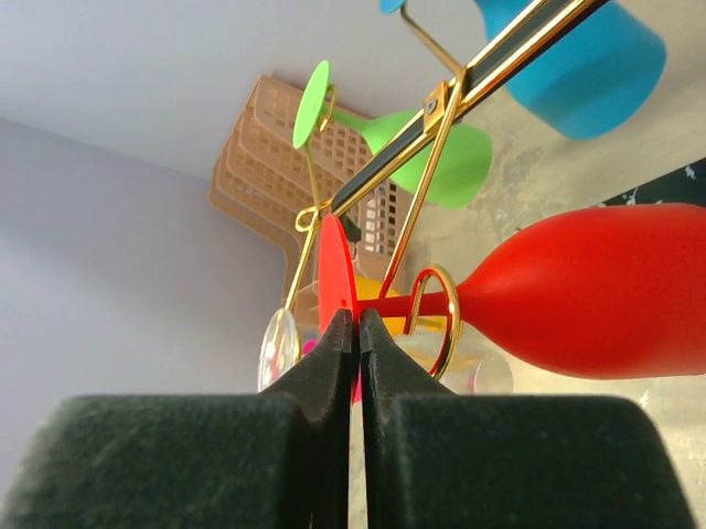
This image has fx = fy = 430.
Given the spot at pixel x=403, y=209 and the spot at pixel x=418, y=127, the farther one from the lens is the spot at pixel x=403, y=209.
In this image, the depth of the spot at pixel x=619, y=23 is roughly 10.0 inches.
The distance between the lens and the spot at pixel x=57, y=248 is 31.0 inches.
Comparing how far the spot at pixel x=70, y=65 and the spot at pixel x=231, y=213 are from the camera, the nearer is the spot at pixel x=70, y=65.
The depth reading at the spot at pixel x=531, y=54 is 6.1 inches.
